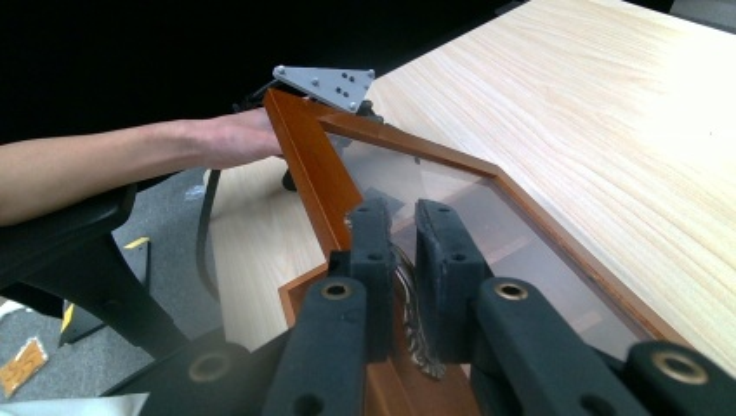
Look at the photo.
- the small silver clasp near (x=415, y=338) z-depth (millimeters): 98
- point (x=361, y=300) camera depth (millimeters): 68
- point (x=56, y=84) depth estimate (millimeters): 652
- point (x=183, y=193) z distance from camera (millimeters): 1731
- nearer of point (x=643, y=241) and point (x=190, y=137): point (x=643, y=241)
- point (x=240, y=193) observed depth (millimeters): 476
